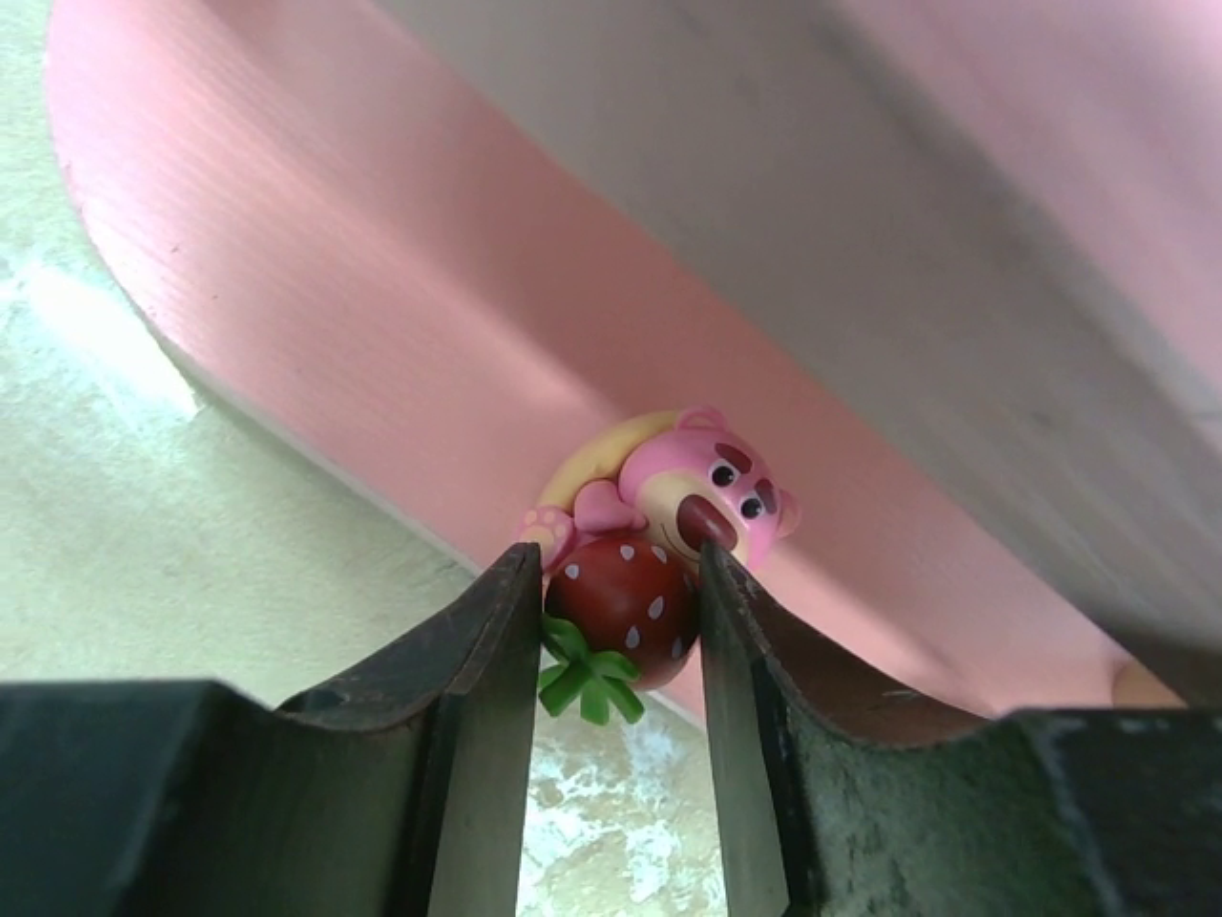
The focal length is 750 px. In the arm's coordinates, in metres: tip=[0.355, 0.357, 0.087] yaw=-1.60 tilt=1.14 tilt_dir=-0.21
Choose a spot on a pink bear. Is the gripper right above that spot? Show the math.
Pink bear: pixel (669, 476)
Spot straight below the gripper: (619, 560)
Gap right in the picture ≈ 0.008 m
Gap up in the picture ≈ 0.017 m
Picture right, in the arm's axes = (cos(yaw), sin(yaw)) = (cos(-1.60), sin(-1.60)) = (-0.029, -1.000)
Picture up, in the arm's axes = (-sin(yaw), cos(yaw)) = (1.000, -0.029)
Move = gap right × picture right + gap up × picture up = 0.008 × (-0.029, -1.000) + 0.017 × (1.000, -0.029) = (0.017, -0.008) m
Target = tip + move = (0.355, 0.357) + (0.017, -0.008) = (0.372, 0.349) m
Length of the move = √(0.017² + (-0.008)²) = 0.019 m
Lined up (within 0.02 m)? 0.019 < 0.02, so yes
